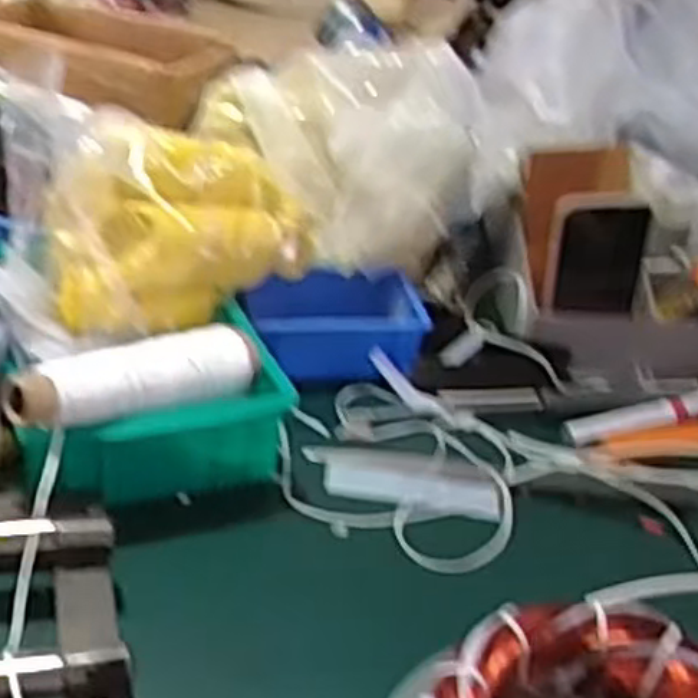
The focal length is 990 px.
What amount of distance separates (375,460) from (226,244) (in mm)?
188

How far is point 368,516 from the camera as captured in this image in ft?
2.17

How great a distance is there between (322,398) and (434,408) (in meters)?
0.09

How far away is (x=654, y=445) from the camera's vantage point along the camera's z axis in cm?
75.8

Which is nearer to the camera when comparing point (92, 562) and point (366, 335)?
point (92, 562)

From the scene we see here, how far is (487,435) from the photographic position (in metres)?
0.76

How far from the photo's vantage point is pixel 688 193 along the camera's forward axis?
887 millimetres

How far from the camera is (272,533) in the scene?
25.84 inches

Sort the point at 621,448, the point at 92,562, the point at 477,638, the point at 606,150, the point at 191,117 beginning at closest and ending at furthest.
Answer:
1. the point at 477,638
2. the point at 92,562
3. the point at 621,448
4. the point at 606,150
5. the point at 191,117

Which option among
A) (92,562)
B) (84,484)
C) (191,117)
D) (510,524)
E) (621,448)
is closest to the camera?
(92,562)

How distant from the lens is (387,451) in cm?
72.5

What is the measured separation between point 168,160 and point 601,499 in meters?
0.39

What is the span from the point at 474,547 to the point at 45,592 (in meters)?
0.28

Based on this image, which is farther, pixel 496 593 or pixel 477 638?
pixel 496 593

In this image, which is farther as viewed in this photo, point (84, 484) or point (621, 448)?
point (621, 448)

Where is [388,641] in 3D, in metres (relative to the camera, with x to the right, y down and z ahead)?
(0.024, 0.180, 0.604)

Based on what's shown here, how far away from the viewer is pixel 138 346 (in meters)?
0.62

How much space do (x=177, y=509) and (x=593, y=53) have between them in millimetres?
530

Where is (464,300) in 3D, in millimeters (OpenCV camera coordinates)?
(104, -43, 897)

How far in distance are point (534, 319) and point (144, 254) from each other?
0.34 meters

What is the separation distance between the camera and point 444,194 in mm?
821

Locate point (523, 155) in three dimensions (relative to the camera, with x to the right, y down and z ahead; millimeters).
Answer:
(149, -165, 859)

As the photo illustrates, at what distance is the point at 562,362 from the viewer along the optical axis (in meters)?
0.82
